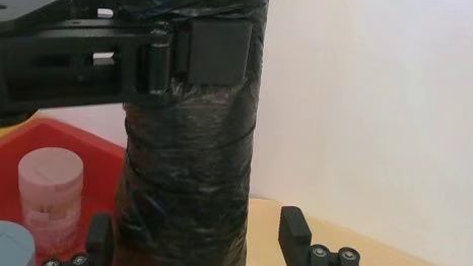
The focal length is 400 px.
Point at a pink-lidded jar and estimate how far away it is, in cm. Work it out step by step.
Location: (51, 171)
Endpoints: (21, 201), (80, 201)
Size in pixels = 80 - 21 = 59 px
Real size: about 4.5 cm
Distance = focal length * real size / size in pixels = 400 * 4.5 / 59 = 30.5 cm
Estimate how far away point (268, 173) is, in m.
0.334
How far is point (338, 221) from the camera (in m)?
0.326
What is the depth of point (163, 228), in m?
0.134
